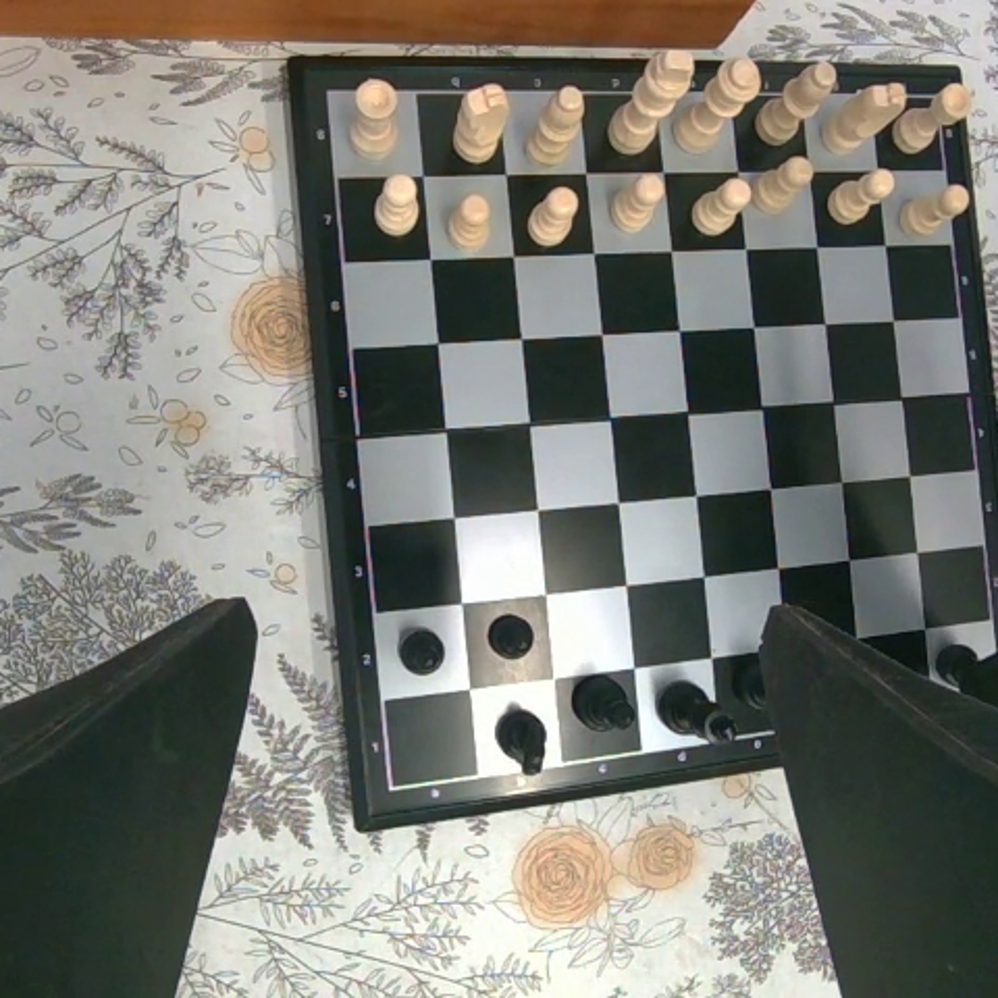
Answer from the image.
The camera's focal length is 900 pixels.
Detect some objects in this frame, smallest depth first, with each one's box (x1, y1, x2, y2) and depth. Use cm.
- beige wooden chess piece: [607, 50, 694, 156]; 30.0 cm
- beige wooden chess piece: [453, 83, 509, 164]; 30.3 cm
- beige wooden chess piece: [351, 79, 397, 160]; 30.4 cm
- beige wooden chess piece: [674, 56, 761, 154]; 30.7 cm
- beige wooden chess piece: [374, 175, 420, 237]; 31.1 cm
- beige wooden chess piece: [526, 85, 584, 166]; 31.9 cm
- black chess piece: [399, 630, 445, 676]; 32.3 cm
- black chess piece: [495, 709, 547, 776]; 32.5 cm
- black chess piece: [572, 676, 636, 732]; 32.7 cm
- beige wooden chess piece: [611, 175, 665, 233]; 32.9 cm
- black chess piece: [489, 613, 534, 659]; 33.0 cm
- black chess piece: [657, 680, 736, 742]; 33.4 cm
- beige wooden chess piece: [821, 83, 907, 156]; 33.4 cm
- beige wooden chess piece: [690, 177, 753, 237]; 34.3 cm
- beige wooden chess piece: [753, 156, 815, 214]; 34.4 cm
- beige wooden chess piece: [755, 62, 838, 146]; 35.2 cm
- beige wooden chess piece: [828, 168, 894, 225]; 35.5 cm
- beige wooden chess piece: [900, 185, 971, 235]; 36.2 cm
- beige wooden chess piece: [892, 83, 973, 154]; 36.6 cm

